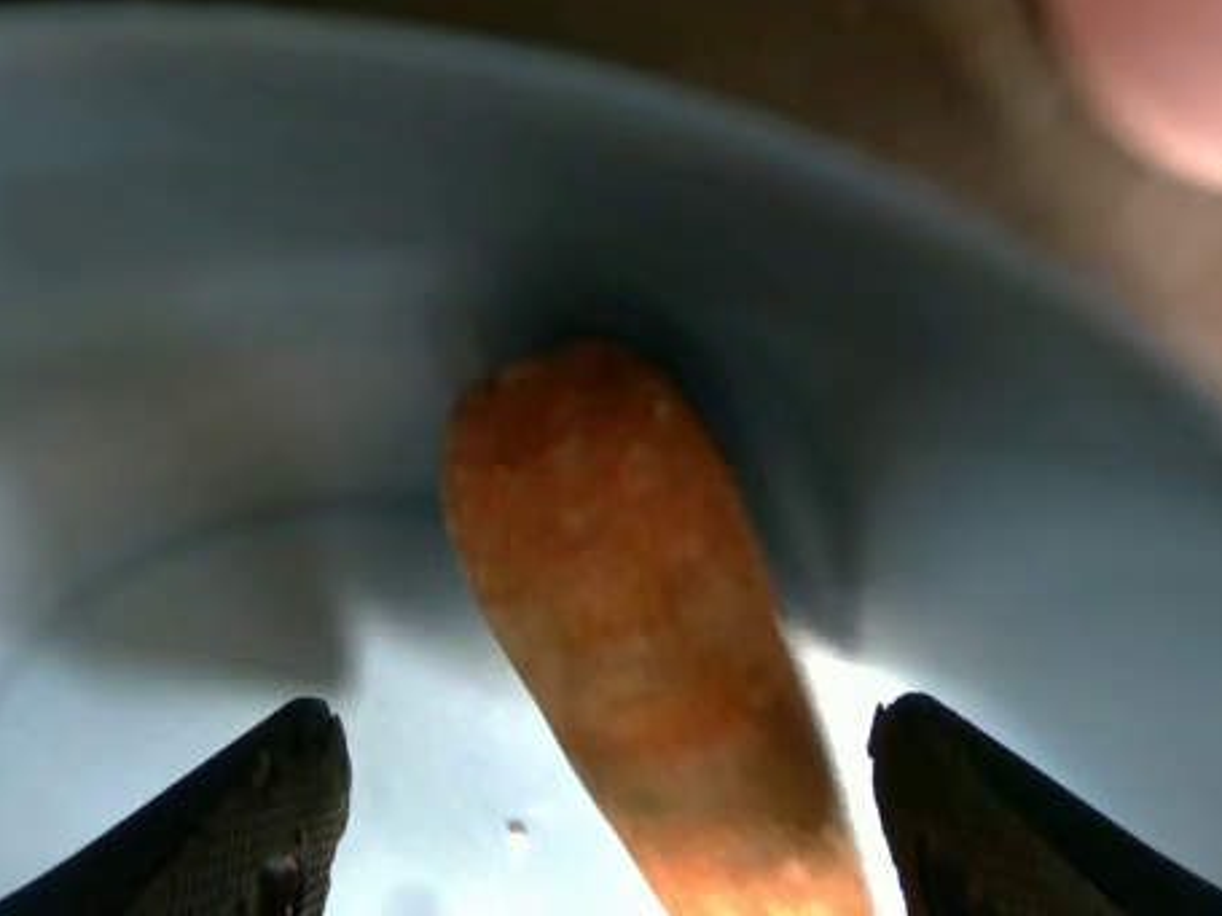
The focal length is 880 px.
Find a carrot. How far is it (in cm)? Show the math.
Pixel: (605, 541)
Edges: (535, 700), (774, 604)
Span in the image = √((774 − 535)² + (700 − 604)²) = 258 px
Physical span ≈ 2.3 cm
Distance from the camera = focal length × physical span / span in the image = 880 × 2.3 / 258 = 7.8 cm
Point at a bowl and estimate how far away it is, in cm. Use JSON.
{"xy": [157, 243], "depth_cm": 8.8}
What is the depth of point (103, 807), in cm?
10.9
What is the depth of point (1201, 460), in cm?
10.4
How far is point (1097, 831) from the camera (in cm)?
6.3
